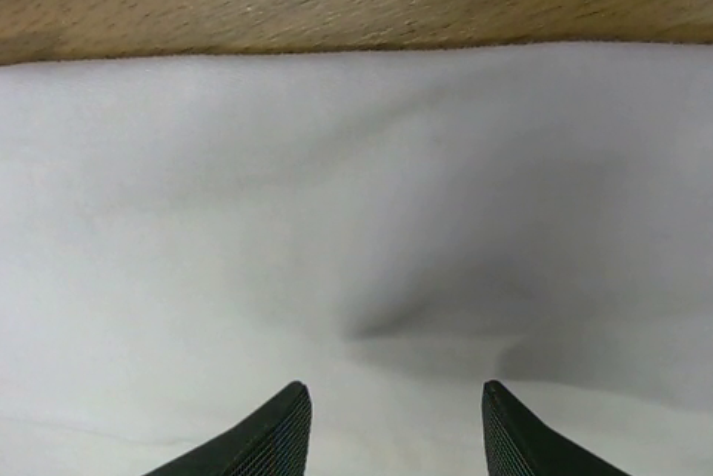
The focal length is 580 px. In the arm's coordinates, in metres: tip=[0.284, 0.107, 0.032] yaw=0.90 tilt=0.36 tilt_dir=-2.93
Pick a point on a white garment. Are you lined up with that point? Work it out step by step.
White garment: at (635, 233)
Where the gripper would land: (413, 347)
Error right in the image ≈ 0.050 m
Error up in the image ≈ 0.043 m
Image right, in the arm's axes = (cos(yaw), sin(yaw)) = (cos(0.90), sin(0.90)) = (0.622, 0.783)
Image up, in the arm's axes = (-sin(yaw), cos(yaw)) = (-0.783, 0.622)
Move = error right × image right + error up × image up = 0.050 × (0.622, 0.783) + 0.043 × (-0.783, 0.622) = (-0.003, 0.066) m
Target = tip + move = (0.284, 0.107) + (-0.003, 0.066) = (0.281, 0.173) m
Distance to move = √((-0.003)² + 0.066²) = 0.066 m
Lined up (within 0.02 m)? 0.066 ≥ 0.02, so no
